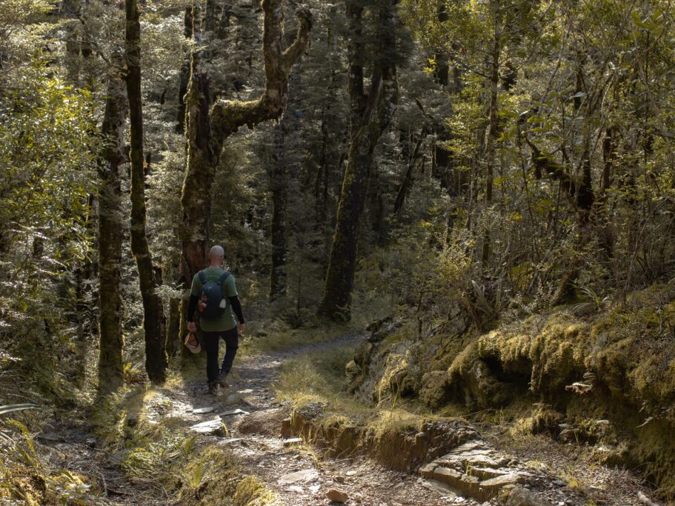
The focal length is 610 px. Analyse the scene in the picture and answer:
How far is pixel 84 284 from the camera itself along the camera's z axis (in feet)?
53.8

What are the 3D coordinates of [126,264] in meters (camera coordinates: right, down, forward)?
(-7.97, 0.42, 23.02)

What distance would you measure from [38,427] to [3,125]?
182 inches

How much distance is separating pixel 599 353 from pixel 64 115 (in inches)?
326

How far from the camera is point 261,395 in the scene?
30.1 ft

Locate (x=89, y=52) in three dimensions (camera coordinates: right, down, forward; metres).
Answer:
(-4.98, -4.03, 12.23)

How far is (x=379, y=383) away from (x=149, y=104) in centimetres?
2297

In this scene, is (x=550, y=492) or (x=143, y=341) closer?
(x=550, y=492)

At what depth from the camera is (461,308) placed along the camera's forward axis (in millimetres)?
7590

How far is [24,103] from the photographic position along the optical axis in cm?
944

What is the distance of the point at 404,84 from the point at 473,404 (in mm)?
26437

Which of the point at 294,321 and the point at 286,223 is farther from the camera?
the point at 286,223

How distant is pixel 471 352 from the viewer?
21.4 feet

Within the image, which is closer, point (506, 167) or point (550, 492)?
point (550, 492)

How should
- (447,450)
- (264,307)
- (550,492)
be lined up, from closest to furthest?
(550,492)
(447,450)
(264,307)

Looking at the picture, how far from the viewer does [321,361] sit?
1341cm

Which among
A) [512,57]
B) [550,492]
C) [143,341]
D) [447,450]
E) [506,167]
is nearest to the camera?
[550,492]

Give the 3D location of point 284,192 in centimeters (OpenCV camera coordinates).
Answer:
(-225, -257, 2621)

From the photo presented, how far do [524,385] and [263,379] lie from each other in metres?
6.55

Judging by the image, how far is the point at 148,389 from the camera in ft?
34.7

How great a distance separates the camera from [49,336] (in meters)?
9.45

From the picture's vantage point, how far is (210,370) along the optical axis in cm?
943

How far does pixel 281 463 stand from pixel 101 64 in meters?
9.06
